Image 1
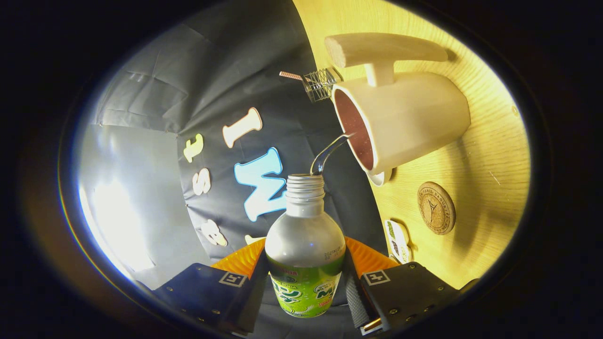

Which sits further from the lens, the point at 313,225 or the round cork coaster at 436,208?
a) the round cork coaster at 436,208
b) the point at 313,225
a
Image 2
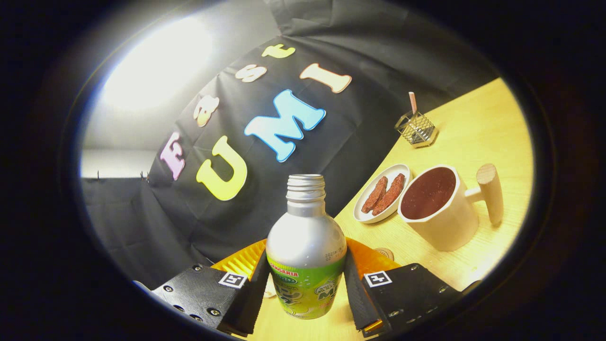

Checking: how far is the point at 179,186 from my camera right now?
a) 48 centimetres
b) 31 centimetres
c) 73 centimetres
c
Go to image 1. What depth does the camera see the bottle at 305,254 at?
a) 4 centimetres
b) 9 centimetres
b
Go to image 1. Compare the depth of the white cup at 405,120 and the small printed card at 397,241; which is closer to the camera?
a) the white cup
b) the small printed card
a
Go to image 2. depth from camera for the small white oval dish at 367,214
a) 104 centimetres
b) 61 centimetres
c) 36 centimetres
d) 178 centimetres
c
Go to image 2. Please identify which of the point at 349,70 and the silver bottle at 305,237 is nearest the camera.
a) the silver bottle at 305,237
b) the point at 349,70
a
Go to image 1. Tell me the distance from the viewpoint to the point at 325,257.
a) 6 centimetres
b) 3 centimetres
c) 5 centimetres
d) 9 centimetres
d
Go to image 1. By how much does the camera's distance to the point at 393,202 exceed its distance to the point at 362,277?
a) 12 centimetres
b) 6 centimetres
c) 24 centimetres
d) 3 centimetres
c
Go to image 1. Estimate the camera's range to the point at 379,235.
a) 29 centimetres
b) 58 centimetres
b
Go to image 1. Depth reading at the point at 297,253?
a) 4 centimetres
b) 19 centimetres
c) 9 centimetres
c
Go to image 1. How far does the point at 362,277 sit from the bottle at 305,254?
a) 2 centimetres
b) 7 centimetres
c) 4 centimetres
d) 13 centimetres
c
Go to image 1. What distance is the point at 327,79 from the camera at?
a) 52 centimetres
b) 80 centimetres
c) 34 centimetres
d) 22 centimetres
c
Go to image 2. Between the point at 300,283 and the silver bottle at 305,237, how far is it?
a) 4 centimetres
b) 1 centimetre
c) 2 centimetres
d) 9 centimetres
a
